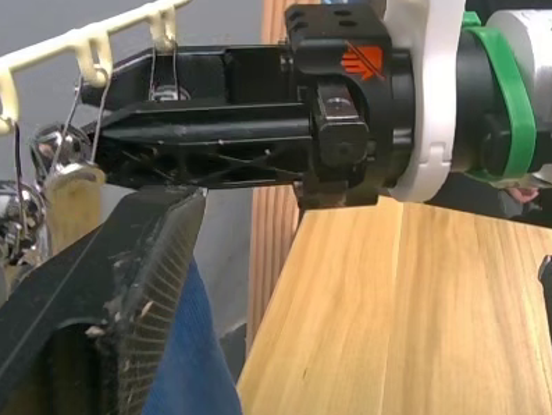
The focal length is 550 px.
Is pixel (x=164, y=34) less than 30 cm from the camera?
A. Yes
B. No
A. Yes
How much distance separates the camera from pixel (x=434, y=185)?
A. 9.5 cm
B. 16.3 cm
B. 16.3 cm
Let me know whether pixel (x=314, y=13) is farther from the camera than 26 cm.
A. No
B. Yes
A. No
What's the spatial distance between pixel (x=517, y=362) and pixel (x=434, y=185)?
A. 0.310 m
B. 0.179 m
A. 0.310 m
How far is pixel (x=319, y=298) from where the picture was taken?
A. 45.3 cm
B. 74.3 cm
A. 45.3 cm
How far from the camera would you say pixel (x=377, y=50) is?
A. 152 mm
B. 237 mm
A. 152 mm
